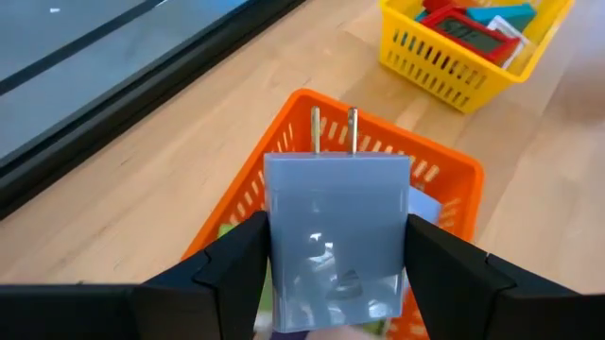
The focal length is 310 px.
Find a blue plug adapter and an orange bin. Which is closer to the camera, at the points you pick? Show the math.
Blue plug adapter: pixel (337, 235), depth ≈ 9.4 cm
Orange bin: pixel (444, 170), depth ≈ 17.4 cm
Depths: 9.4 < 17.4
Answer: blue plug adapter
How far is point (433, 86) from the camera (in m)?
0.249
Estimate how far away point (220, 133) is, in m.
0.227
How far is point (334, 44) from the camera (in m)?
0.280
